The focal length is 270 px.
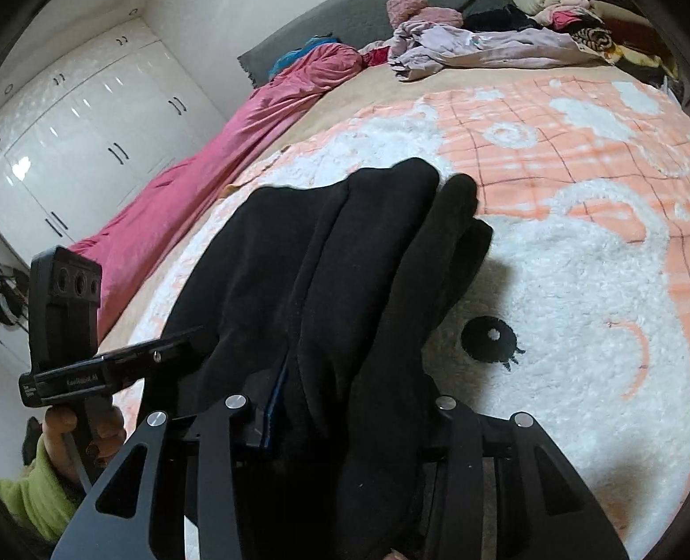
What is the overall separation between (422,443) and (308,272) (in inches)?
3.35

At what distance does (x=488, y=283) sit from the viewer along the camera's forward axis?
140 millimetres

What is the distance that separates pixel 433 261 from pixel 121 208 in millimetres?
2429

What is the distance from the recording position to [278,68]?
4.699 feet

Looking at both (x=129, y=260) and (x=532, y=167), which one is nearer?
(x=532, y=167)

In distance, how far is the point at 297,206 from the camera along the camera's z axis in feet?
0.62

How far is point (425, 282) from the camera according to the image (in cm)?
8.9

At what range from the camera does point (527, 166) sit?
17.5 cm

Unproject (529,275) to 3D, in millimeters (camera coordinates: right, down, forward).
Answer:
(104, -3, 127)

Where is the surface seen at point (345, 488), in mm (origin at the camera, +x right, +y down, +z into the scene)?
(0, 65, 67)

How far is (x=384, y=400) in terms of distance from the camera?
74 millimetres

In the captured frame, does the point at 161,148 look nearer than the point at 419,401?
No

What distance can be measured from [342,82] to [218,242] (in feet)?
4.36

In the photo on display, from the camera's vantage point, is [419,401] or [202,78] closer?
[419,401]

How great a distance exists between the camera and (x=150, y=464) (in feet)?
0.14

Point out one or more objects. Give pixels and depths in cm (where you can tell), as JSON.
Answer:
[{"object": "pink duvet", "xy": [210, 170], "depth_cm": 67.6}, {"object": "lilac garment", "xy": [475, 46]}]

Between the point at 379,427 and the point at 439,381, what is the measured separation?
0.07 meters

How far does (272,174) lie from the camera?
1.592 ft
